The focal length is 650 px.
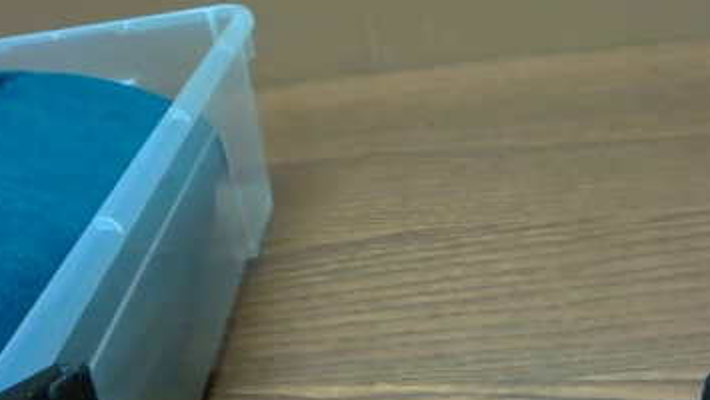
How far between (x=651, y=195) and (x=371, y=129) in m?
0.23

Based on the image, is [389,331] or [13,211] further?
[389,331]

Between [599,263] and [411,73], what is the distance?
314 mm

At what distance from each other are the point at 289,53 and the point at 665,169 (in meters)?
0.38

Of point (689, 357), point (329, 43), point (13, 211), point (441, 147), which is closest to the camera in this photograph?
point (13, 211)

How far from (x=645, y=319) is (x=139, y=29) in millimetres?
351

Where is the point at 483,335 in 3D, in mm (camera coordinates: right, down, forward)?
(66, 69, 333)

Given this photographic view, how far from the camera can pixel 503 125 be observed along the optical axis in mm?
504

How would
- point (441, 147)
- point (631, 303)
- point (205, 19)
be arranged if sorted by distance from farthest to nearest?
1. point (441, 147)
2. point (205, 19)
3. point (631, 303)

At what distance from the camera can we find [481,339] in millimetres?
330

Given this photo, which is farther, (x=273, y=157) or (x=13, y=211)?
(x=273, y=157)

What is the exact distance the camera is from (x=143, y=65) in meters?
0.44

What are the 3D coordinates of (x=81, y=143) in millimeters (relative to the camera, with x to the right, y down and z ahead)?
(-134, -28, 327)

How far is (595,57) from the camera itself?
57.3 centimetres

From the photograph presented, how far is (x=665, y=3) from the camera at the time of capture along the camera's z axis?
0.56m

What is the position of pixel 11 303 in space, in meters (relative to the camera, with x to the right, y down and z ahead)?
(-0.113, 0.034, 0.224)

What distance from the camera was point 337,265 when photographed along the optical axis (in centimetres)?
40.1

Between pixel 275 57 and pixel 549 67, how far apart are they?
267 mm

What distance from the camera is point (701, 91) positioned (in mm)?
491

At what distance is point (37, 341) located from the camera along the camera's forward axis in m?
0.19

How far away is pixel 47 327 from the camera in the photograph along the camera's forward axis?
19.1 cm

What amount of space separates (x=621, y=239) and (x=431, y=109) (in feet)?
0.74

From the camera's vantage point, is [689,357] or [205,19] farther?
[205,19]
